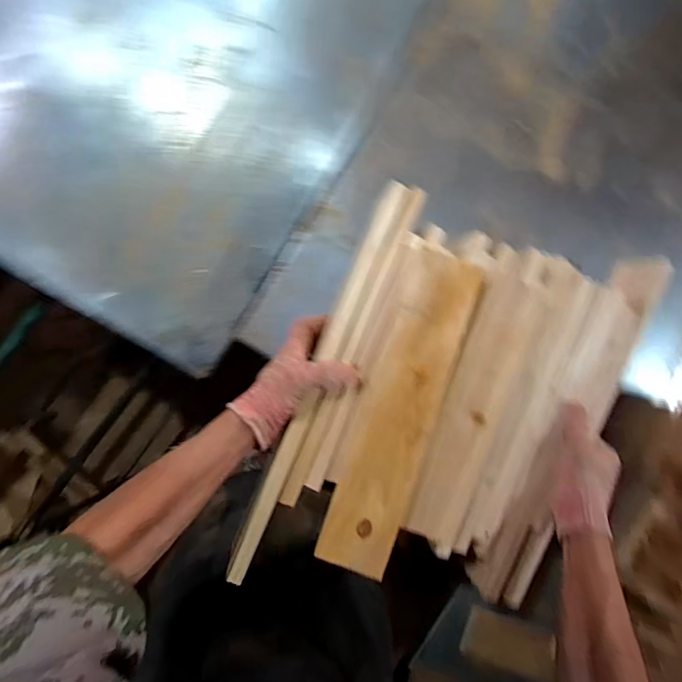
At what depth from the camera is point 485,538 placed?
55.0 centimetres

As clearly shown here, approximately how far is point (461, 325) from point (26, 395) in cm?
125.7

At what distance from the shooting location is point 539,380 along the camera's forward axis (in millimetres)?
552

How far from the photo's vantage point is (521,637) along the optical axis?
69.1 centimetres

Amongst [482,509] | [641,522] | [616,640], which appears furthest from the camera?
[641,522]

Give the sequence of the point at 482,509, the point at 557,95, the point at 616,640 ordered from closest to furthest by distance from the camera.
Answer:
1. the point at 616,640
2. the point at 482,509
3. the point at 557,95

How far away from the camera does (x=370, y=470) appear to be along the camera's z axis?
1.609ft

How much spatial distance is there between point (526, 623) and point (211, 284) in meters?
0.715

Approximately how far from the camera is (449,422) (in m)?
0.500

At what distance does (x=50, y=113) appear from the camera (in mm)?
682

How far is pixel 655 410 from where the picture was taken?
692 mm

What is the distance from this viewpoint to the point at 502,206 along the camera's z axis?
676 millimetres

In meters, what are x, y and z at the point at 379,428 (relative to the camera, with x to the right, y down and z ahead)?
(0.043, 0.097, 0.491)

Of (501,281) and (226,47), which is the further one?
(226,47)

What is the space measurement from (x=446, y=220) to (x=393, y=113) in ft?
0.606

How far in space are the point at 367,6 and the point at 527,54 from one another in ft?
0.882

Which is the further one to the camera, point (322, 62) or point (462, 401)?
point (322, 62)

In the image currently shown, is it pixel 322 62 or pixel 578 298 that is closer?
pixel 578 298

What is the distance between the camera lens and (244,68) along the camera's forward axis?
689 millimetres

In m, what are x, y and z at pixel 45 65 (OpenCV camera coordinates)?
(-0.456, -0.425, 0.680)

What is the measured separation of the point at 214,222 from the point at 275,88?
0.239 m

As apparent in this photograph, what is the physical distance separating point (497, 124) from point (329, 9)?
32.4cm

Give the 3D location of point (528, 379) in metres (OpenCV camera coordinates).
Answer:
(0.232, 0.048, 0.546)
